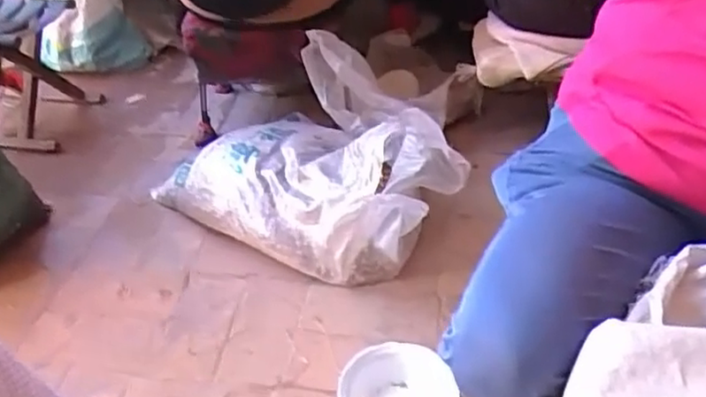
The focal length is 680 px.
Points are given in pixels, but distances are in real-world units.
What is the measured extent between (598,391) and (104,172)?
126.2 centimetres

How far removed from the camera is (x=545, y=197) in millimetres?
746

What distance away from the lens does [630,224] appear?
70.4 cm

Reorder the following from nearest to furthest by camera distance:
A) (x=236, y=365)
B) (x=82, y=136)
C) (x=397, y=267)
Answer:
1. (x=236, y=365)
2. (x=397, y=267)
3. (x=82, y=136)

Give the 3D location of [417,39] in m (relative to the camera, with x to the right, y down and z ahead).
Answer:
(0.184, -0.456, 1.958)

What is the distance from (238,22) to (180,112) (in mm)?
412

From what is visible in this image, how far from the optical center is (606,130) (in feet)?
2.600

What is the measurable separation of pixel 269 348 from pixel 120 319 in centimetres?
27.3

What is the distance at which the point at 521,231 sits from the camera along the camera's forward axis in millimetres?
712

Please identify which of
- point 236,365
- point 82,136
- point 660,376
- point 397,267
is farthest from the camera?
point 82,136

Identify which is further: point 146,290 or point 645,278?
point 146,290

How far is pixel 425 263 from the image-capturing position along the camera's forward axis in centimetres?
131.4

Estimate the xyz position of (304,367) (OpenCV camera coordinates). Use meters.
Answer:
(-0.078, 0.271, 1.098)

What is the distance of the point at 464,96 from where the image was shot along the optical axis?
158.5 centimetres

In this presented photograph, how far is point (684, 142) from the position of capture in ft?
2.413

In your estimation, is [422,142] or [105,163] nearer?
[422,142]

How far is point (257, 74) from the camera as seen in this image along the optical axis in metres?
1.478

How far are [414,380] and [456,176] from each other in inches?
15.40

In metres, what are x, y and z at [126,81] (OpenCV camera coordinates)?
(-0.585, -0.301, 1.766)

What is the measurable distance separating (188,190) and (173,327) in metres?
0.271

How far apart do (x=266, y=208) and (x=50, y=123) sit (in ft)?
2.424

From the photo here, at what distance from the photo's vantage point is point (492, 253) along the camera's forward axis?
2.306 feet

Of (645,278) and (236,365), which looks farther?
(236,365)
